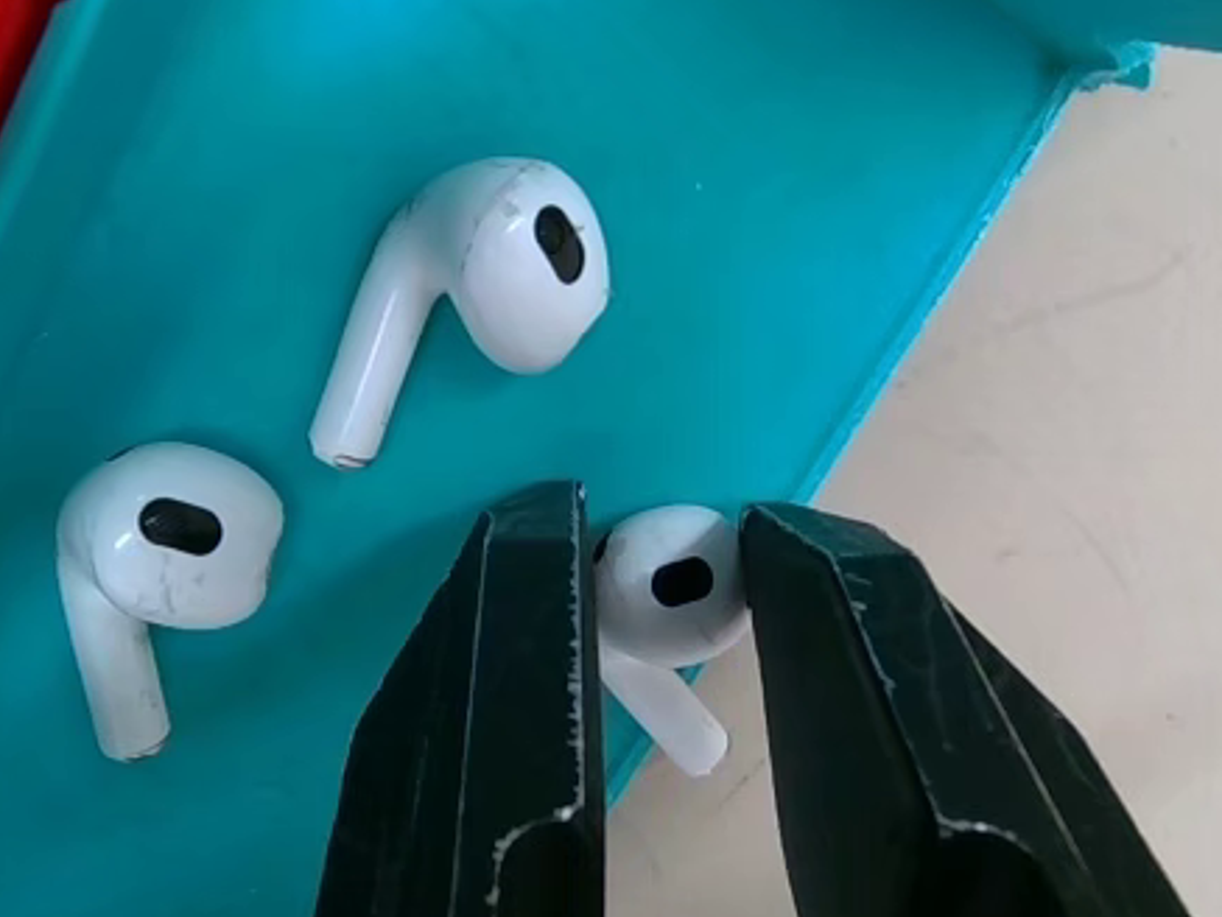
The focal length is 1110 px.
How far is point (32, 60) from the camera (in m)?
0.071
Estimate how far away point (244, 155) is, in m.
0.094
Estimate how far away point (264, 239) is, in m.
0.096
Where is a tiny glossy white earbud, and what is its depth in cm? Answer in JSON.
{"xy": [169, 529], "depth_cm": 9.2}
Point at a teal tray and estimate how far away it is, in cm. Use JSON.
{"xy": [795, 26], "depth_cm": 10.3}
